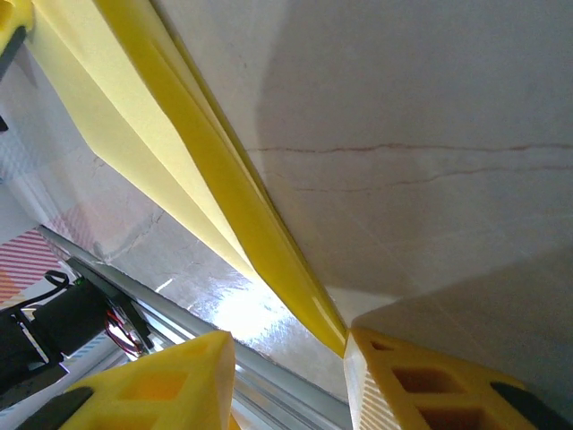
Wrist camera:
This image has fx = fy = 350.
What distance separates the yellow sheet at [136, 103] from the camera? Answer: 9.8 cm
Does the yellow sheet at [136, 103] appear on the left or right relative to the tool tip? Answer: Left
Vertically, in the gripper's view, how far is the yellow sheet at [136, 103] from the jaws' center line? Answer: Up: 5.8 cm
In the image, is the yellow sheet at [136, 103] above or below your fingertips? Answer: Above
